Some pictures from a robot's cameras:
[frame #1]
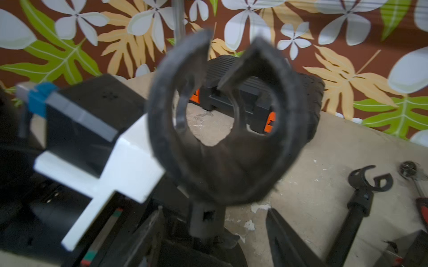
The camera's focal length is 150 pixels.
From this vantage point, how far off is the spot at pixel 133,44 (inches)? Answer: 22.5
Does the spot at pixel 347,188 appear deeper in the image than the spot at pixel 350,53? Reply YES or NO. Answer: NO.
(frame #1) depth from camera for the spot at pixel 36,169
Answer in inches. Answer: 2.4
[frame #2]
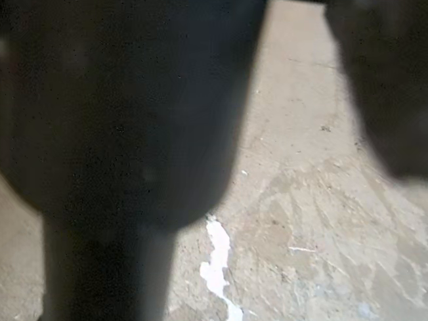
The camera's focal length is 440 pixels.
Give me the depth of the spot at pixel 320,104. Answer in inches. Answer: 13.6
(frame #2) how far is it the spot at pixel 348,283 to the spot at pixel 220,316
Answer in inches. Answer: 2.5
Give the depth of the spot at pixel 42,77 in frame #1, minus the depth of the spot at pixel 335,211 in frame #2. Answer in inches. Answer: 6.1
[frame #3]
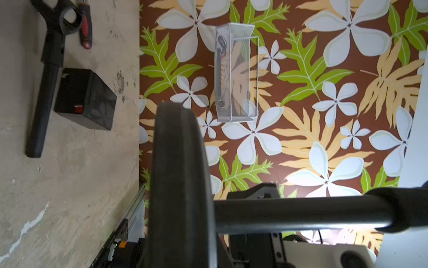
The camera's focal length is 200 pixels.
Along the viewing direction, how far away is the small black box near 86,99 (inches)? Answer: 10.6
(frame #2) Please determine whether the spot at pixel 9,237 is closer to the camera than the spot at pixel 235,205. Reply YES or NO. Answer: YES.
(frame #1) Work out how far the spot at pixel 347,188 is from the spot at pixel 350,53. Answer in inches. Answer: 13.7
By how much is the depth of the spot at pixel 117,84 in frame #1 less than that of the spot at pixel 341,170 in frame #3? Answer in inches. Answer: 28.2
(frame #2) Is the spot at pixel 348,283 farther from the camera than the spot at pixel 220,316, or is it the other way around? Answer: spot at pixel 348,283
